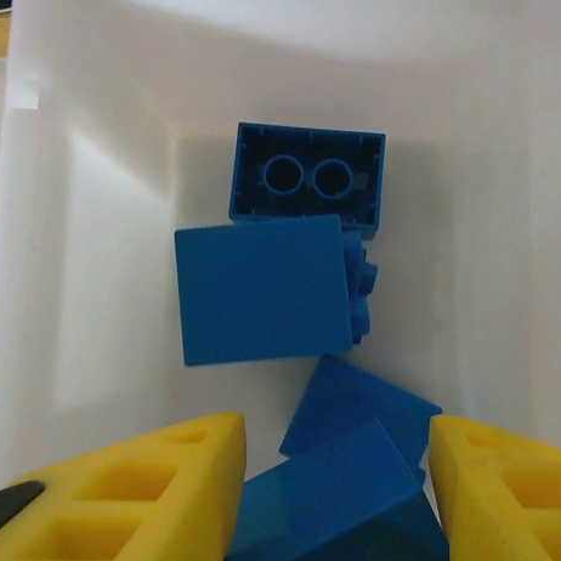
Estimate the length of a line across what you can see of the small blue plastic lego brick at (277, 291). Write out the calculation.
Physical size ≈ 3.1 cm
Opposite edges: (272, 221), (283, 356)
Apparent size = √((283 - 272)² + (356 - 221)²) = 135 px
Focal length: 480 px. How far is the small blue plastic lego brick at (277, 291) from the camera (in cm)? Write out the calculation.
Distance from the camera = focal length · physical size / apparent size = 480 · 3.1 / 135 = 11.0 cm
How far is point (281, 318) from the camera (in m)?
0.108
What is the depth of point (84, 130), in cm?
11.0
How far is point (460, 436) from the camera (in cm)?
8.0
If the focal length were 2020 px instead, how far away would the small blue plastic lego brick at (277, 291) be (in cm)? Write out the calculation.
Distance from the camera = focal length · physical size / apparent size = 2020 · 3.1 / 135 = 46.4 cm
